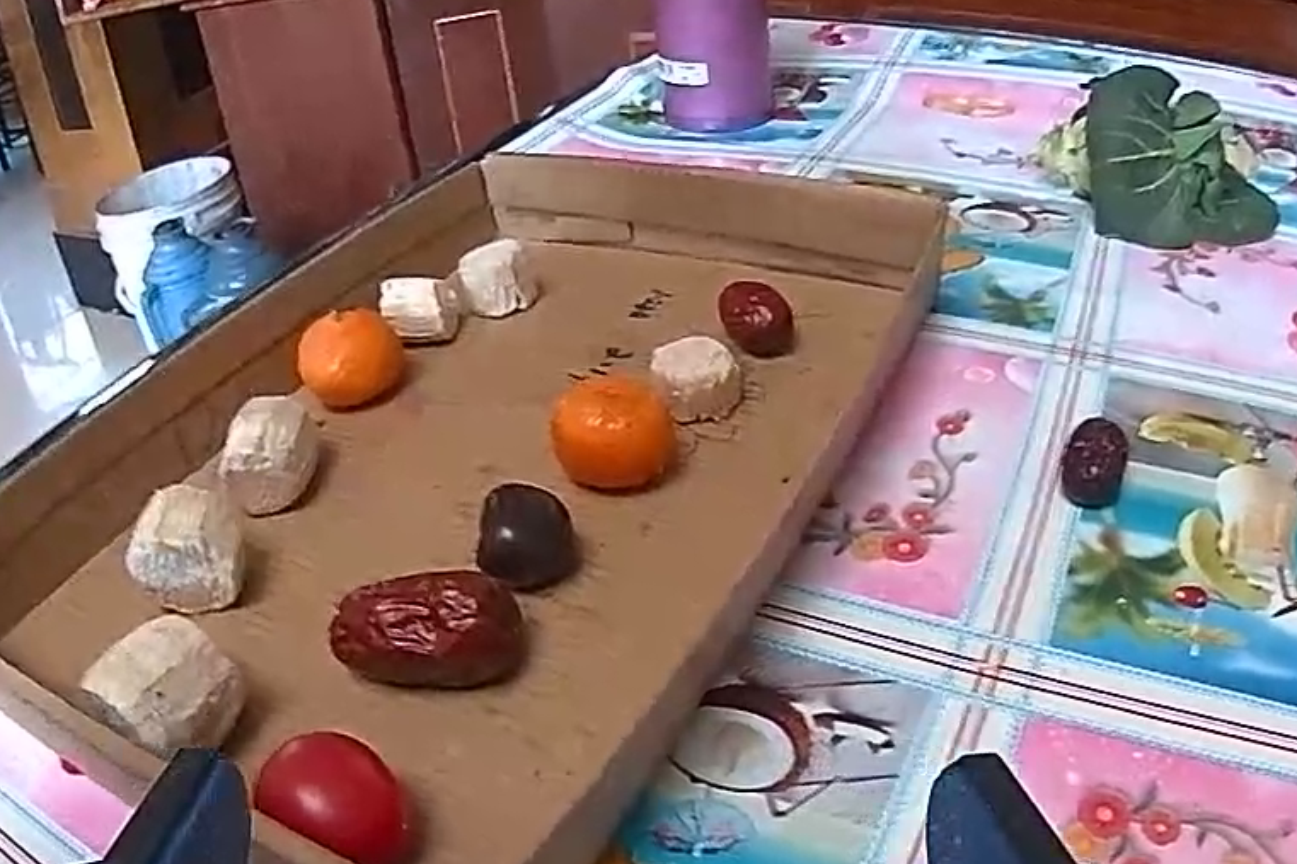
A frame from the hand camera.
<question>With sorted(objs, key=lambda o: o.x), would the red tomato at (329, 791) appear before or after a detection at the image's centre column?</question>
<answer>before</answer>
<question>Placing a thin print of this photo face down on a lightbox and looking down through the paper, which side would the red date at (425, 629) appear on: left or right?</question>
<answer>right</answer>
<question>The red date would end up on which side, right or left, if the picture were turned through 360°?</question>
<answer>left</answer>
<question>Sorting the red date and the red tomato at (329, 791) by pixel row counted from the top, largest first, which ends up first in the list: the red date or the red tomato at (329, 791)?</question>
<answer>the red tomato</answer>
